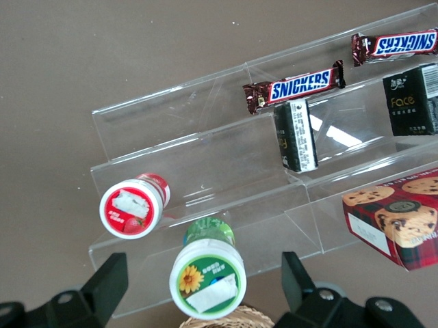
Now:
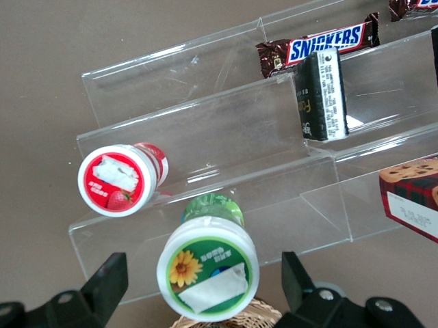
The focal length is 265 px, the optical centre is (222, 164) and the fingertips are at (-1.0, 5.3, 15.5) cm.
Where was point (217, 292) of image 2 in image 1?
[215, 296]
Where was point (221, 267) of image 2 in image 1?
[217, 277]
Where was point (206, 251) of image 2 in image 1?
[206, 265]
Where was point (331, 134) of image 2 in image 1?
[303, 166]
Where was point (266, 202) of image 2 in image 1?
[253, 222]
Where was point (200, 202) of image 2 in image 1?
[199, 226]
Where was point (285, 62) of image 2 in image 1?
[267, 100]
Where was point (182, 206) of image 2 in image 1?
[184, 228]
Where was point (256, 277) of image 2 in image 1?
[244, 284]
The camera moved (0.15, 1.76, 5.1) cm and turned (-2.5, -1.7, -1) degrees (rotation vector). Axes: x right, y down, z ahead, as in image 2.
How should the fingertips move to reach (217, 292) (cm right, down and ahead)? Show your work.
Same point in image 1: (215, 296)
Lens distortion: small
Corrected for the turn = (215, 296) rotated by (2.5, 1.7, 1) degrees = (221, 282)
Shift in y = 282 - 292 = -10 px
Pixels from centre = 282 - 164 = 118 px
Depth = (focal length * move down - pixels from centre * move ahead) / shift = (265 * 1.76 - 118 * 5.1) / (-10) = (466.4 - 601.8) / (-10) = -135.4 / (-10) = 13.5 cm
Right of the camera = (x - centre x) * depth / focal length = (217 - 222) * 13.5 / 265 = -0.3 cm
Down from the camera = (y - centre y) * depth / focal length = (292 - 164) * 13.5 / 265 = 6.5 cm
From the fingertips = (right, down, depth) - fingertips = (-0.3, 6.5, 13.5) - (-1.0, 5.3, 15.5) = (0.7, 1.2, -2.0) cm
Is that point where the fingertips would close? maybe
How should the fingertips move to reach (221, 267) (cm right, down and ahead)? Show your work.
Same point in image 1: (217, 277)
Lens distortion: small
Corrected for the turn = (217, 277) rotated by (2.5, 1.7, 1) degrees = (223, 264)
Shift in y = 264 - 267 = -3 px, too small to triangulate
Depth ≈ 13.5 cm
Right of the camera = (x - centre x) * depth / focal length = (221 - 222) * 13.5 / 265 = -0.1 cm
Down from the camera = (y - centre y) * depth / focal length = (267 - 164) * 13.5 / 265 = 5.2 cm
From the fingertips = (right, down, depth) - fingertips = (-0.1, 5.2, 13.5) - (-1.0, 5.3, 15.5) = (0.9, -0.1, -2.0) cm
Is that point where the fingertips would close? yes
